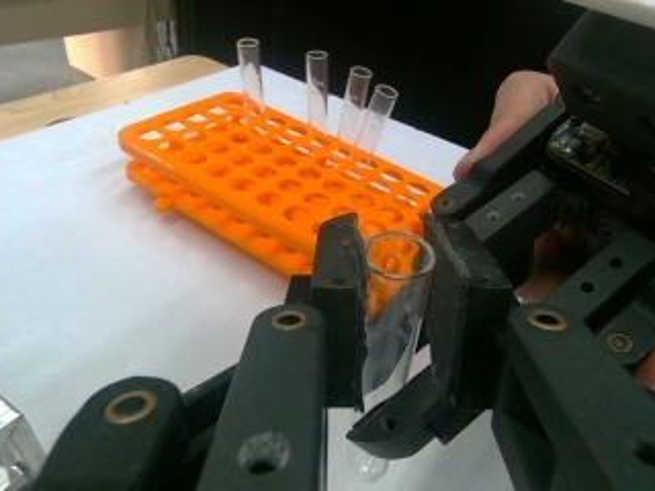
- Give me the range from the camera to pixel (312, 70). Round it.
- approximately 12 in
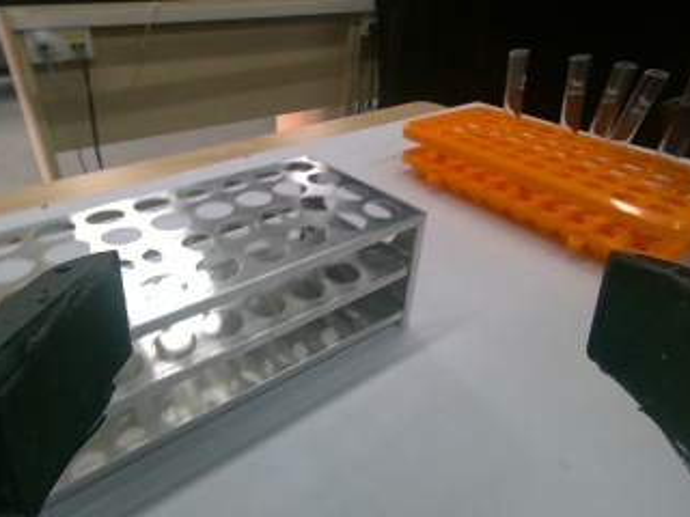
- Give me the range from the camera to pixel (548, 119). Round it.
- approximately 50 in
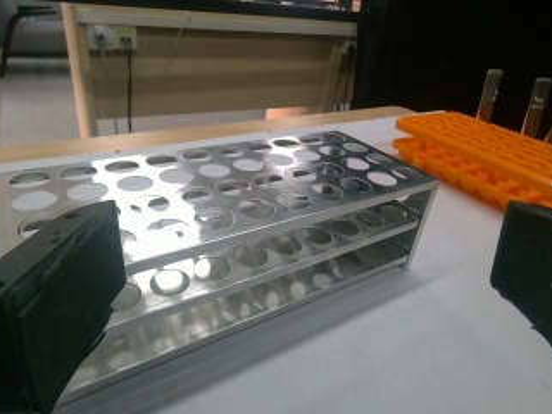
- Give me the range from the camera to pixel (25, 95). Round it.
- approximately 109 in
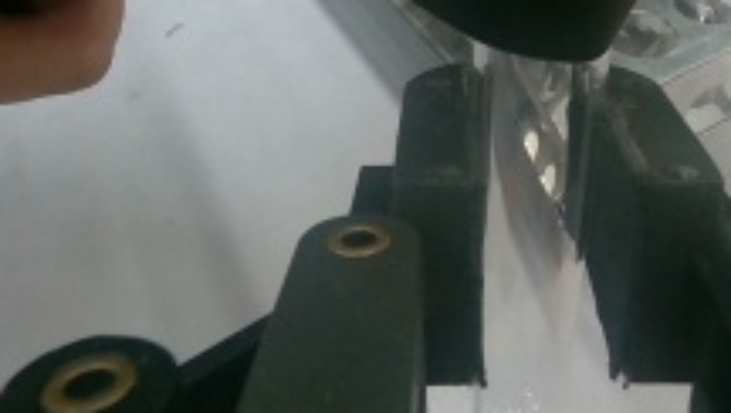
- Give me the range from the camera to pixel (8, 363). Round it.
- approximately 9 in
